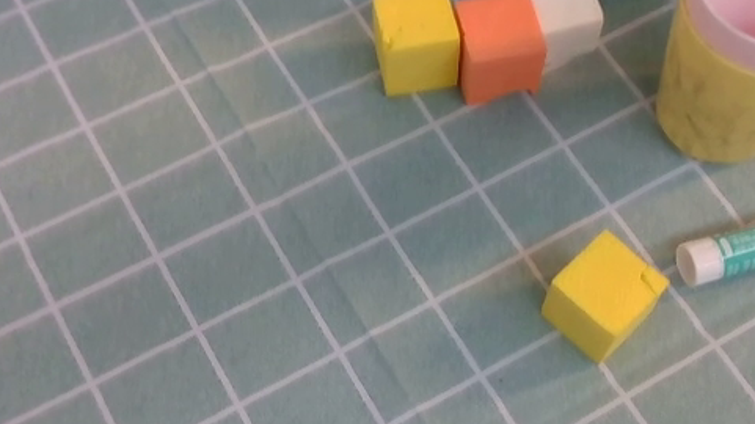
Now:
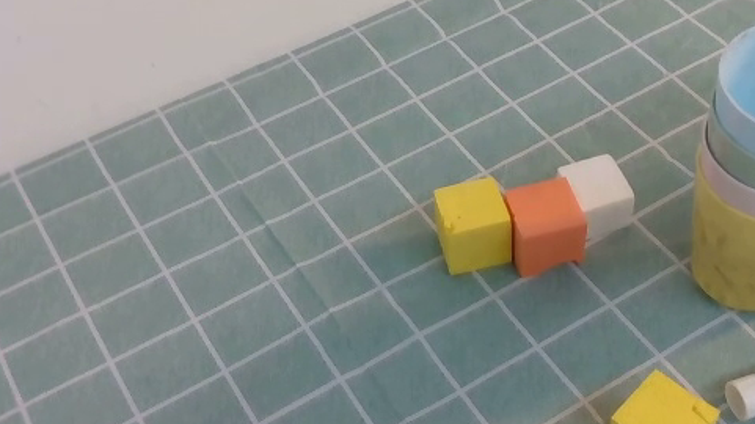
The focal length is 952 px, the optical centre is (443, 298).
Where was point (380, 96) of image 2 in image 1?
out of view
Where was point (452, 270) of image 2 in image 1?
[389, 91]
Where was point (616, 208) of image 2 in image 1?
[581, 31]
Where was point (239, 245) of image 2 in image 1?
[140, 38]
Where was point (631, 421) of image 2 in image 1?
[573, 287]
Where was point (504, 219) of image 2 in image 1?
[453, 36]
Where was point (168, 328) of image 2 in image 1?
[55, 134]
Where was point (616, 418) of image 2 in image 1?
[557, 282]
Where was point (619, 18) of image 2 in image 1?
out of view
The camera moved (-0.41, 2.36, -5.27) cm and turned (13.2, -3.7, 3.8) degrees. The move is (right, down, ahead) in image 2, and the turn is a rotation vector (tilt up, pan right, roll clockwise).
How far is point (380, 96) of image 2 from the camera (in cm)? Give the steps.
In image 1: out of view, so can't triangulate
Depth ≈ 62.1 cm
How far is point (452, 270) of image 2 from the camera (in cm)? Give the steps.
In image 1: (389, 91)
Lens distortion: small
With the camera's turn undone = (389, 91) rotated by (-13.2, 3.7, -3.8) degrees = (445, 315)
Disparity in y = 315 − 270 = 45 px
Pixels from centre = 315 − 298 = 17 px
Depth = (focal length × move down − pixels from centre × move ahead) / disparity = (952 × 2.36 − 17 × (-5.27)) / 45 = (2246.72 − (-89.59)) / 45 = 2336.31 / 45 = 51.9 cm
